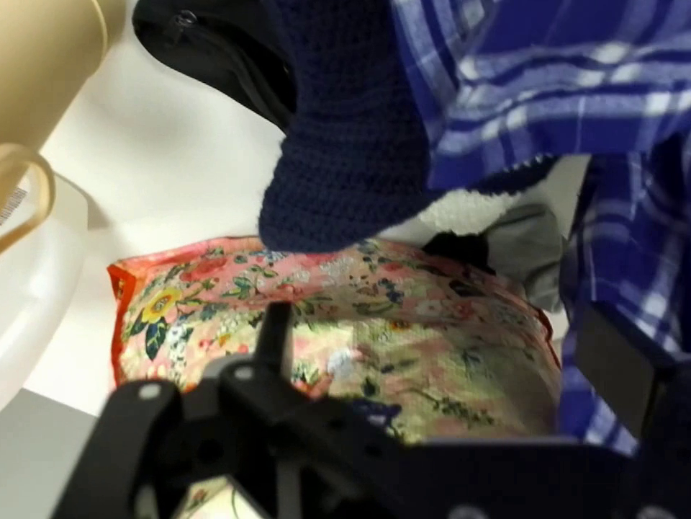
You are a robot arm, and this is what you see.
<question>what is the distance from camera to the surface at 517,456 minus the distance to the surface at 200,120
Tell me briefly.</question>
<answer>Just about -13.1 inches.</answer>
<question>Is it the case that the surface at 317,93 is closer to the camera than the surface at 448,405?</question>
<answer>No.</answer>
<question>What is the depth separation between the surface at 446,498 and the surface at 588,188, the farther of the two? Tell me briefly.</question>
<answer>by 7.8 inches</answer>
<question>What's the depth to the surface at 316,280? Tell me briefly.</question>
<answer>The surface at 316,280 sits about 16.9 inches away.</answer>
